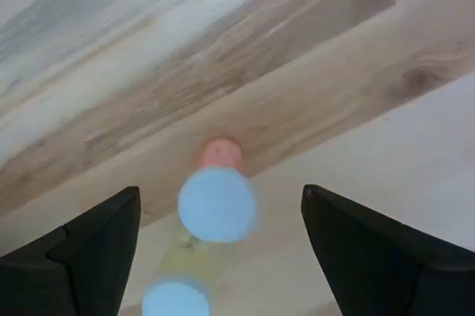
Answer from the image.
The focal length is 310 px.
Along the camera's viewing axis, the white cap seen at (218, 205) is 10 cm out.
